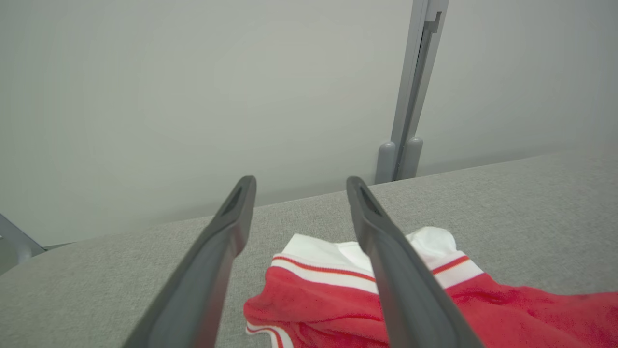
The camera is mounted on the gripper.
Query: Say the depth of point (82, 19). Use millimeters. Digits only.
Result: 337
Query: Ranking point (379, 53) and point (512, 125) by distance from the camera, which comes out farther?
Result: point (512, 125)
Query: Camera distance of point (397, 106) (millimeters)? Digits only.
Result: 495
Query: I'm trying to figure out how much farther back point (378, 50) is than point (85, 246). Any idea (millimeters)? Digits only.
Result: 154
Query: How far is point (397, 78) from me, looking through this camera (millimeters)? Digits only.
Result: 457
